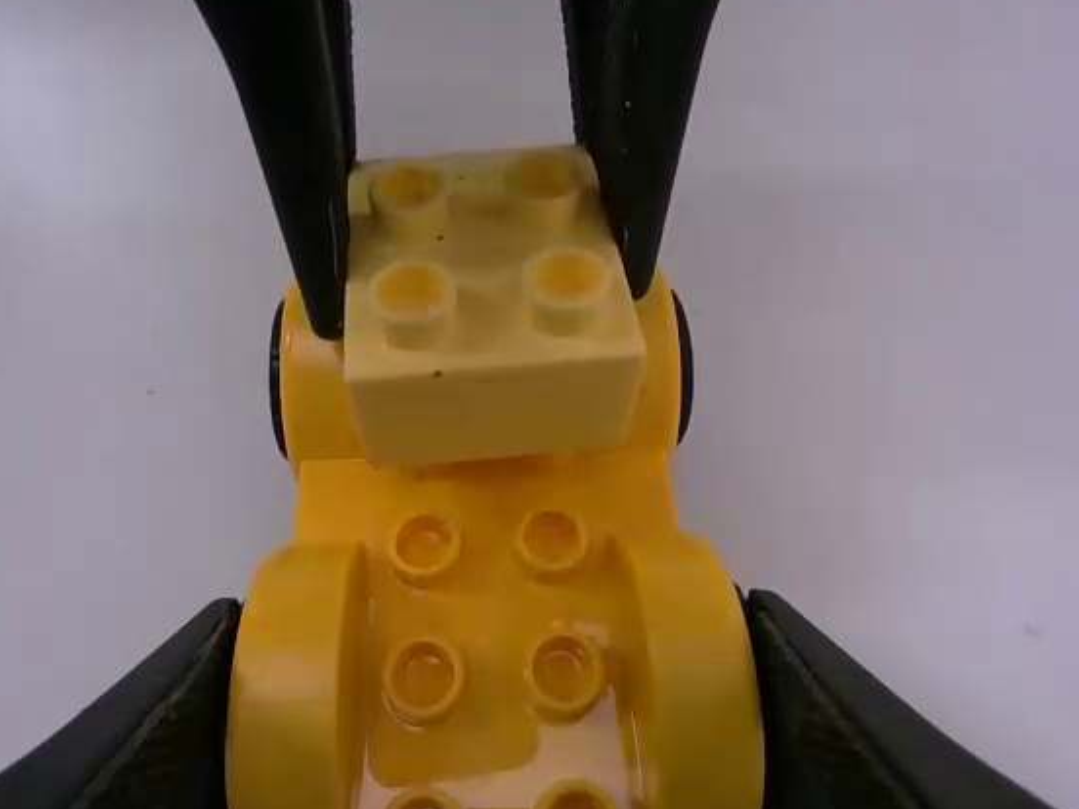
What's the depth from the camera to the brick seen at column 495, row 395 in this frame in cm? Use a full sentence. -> Measured from the camera, the brick seen at column 495, row 395 is 8.4 cm away.
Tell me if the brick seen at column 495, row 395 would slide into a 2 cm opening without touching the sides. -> no
